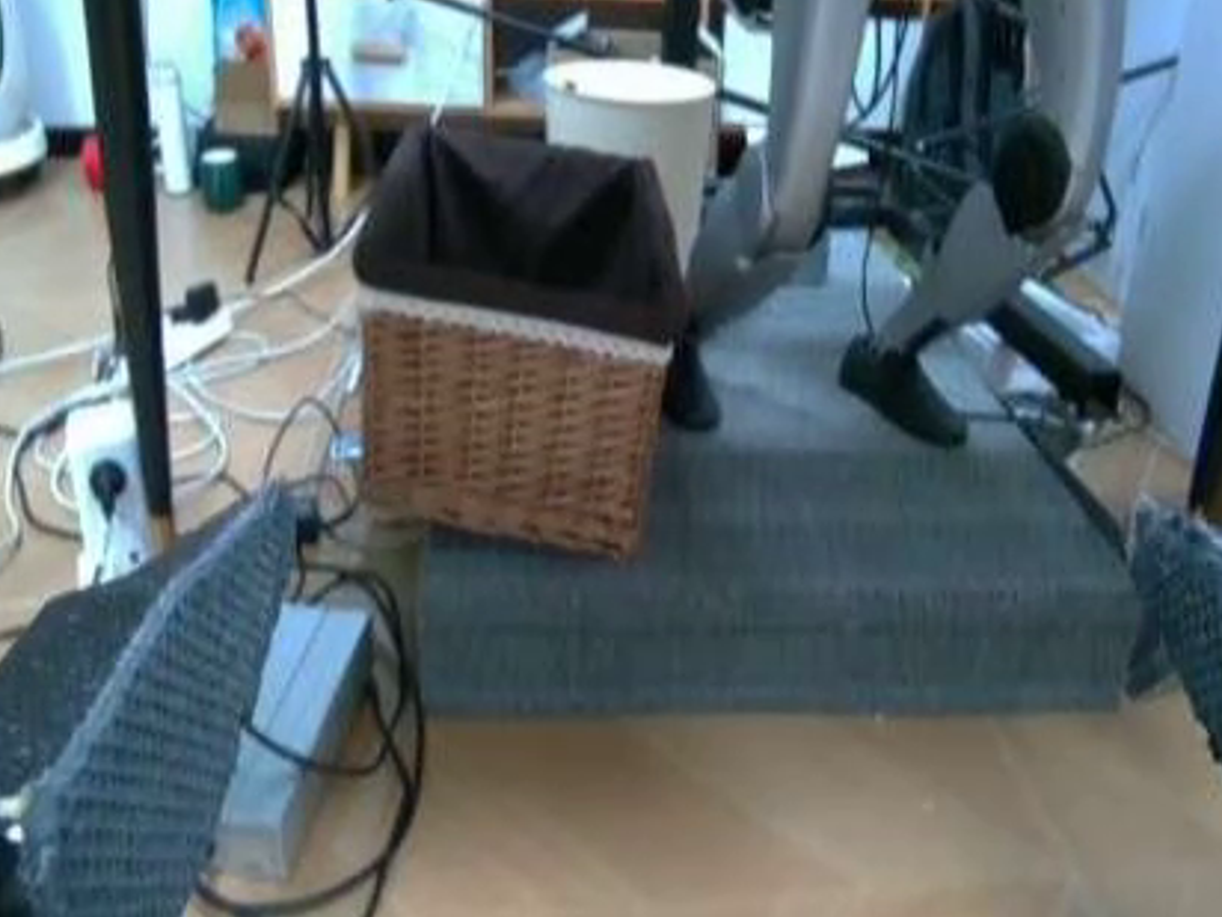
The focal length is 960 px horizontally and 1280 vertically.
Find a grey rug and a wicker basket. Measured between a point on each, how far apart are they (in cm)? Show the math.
Grey rug: pixel (834, 568), depth ≈ 101.5 cm
Wicker basket: pixel (511, 422), depth ≈ 94.9 cm
Difference across the image ≈ 35.5 cm
Depth difference = 101.5 - 94.9 = 6.6 cm
Straight-line distance = √(difference across the image² + depth difference²) = √(35.5² + 6.6²) = 36.1 cm
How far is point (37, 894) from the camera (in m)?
0.068
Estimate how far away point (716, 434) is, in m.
1.220
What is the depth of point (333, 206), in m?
2.219
